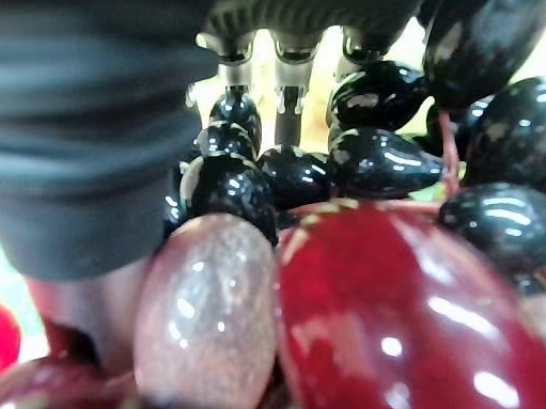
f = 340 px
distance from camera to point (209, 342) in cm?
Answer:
Maybe 5.9 centimeters.
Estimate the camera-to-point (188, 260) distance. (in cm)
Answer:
It's 6.4 centimeters away.
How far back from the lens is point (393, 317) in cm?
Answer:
6.1 centimeters or so.
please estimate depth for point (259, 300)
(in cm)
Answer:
Point (259, 300) sits about 6.5 centimeters away.
